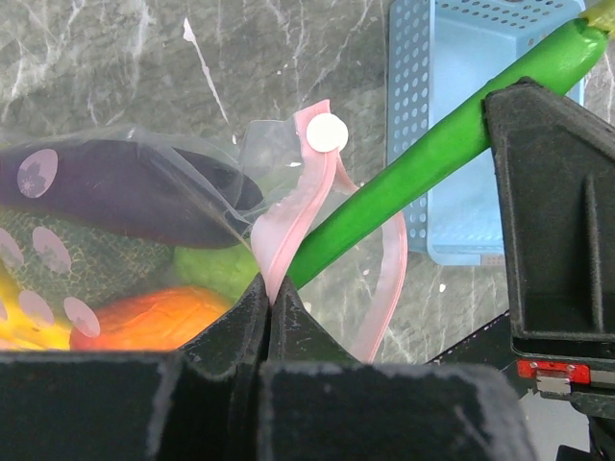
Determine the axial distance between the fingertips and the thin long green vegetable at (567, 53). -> 0.028 metres.
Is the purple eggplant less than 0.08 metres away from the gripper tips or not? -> No.
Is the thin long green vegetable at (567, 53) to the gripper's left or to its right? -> Right.
